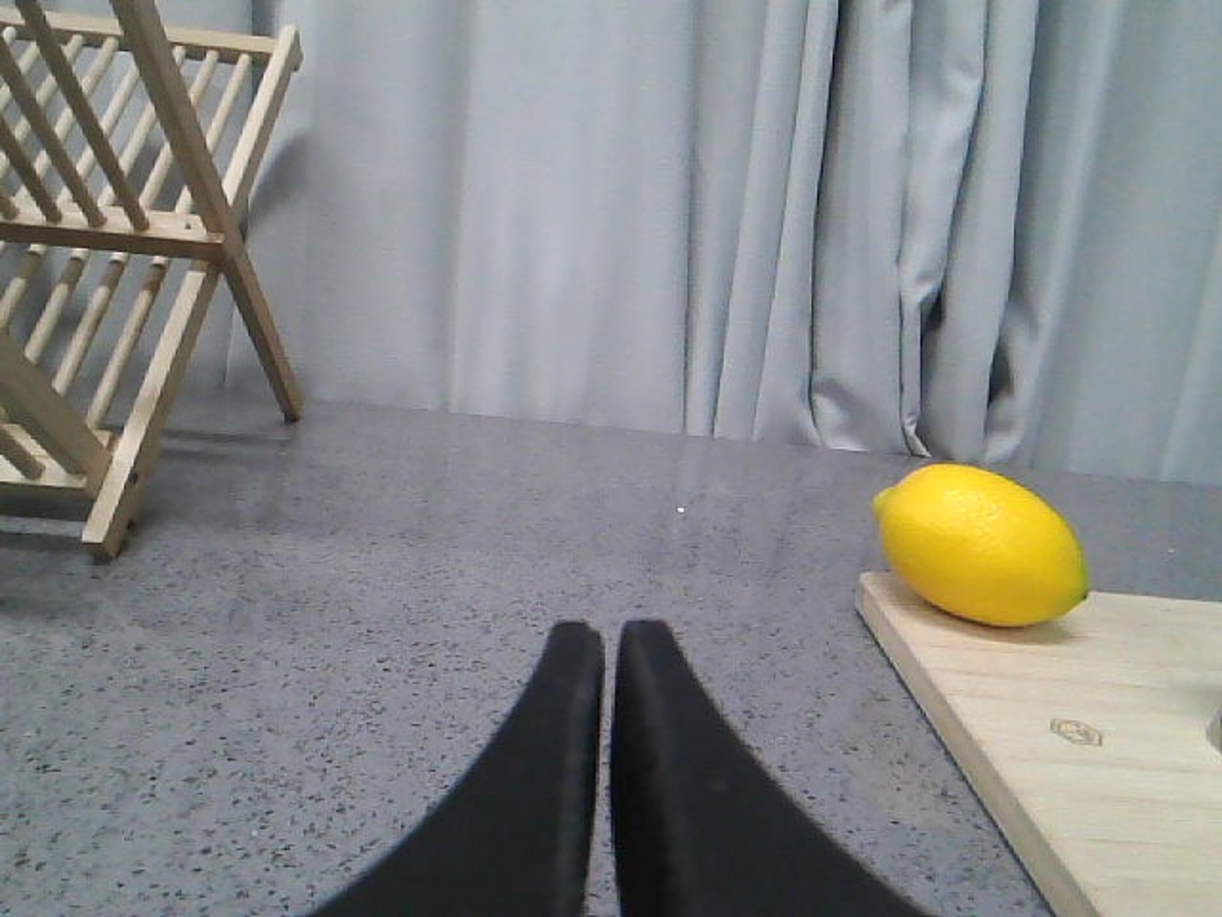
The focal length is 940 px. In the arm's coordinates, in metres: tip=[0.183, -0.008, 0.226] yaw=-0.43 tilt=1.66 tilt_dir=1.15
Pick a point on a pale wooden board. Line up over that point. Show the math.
Pale wooden board: pixel (1114, 822)
Going straight down, the gripper lands: below the image
Gap right in the image ~ 0.163 m
Gap up in the image ~ 0.136 m
Image right, in the arm's axes = (cos(yaw), sin(yaw)) = (cos(-0.43), sin(-0.43)) = (0.909, -0.417)
Image up, in the arm's axes = (-sin(yaw), cos(yaw)) = (0.417, 0.909)
Move = gap right * image right + gap up * image up = 0.163 * (0.909, -0.417) + 0.136 * (0.417, 0.909) = (0.205, 0.056) m
Goal = tip + move = (0.183, -0.008) + (0.205, 0.056) = (0.388, 0.048) m
Distance to move = sqrt(0.205**2 + 0.056**2) = 0.213 m
Already lined up (within 0.02 m)? 0.213 >= 0.02, so no
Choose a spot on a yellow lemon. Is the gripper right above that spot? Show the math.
Yellow lemon: pixel (978, 545)
Going straight down, the gripper lands: below the image
Gap right in the image ~ 0.162 m
Gap up in the image ~ 0.256 m
Image right, in the arm's axes = (cos(yaw), sin(yaw)) = (cos(-0.43), sin(-0.43)) = (0.909, -0.417)
Image up, in the arm's axes = (-sin(yaw), cos(yaw)) = (0.417, 0.909)
Move = gap right * image right + gap up * image up = 0.162 * (0.909, -0.417) + 0.256 * (0.417, 0.909) = (0.254, 0.165) m
Goal = tip + move = (0.183, -0.008) + (0.254, 0.165) = (0.437, 0.157) m
Distance to move = sqrt(0.254**2 + 0.165**2) = 0.303 m
Lined up (within 0.02 m)? 0.303 >= 0.02, so no
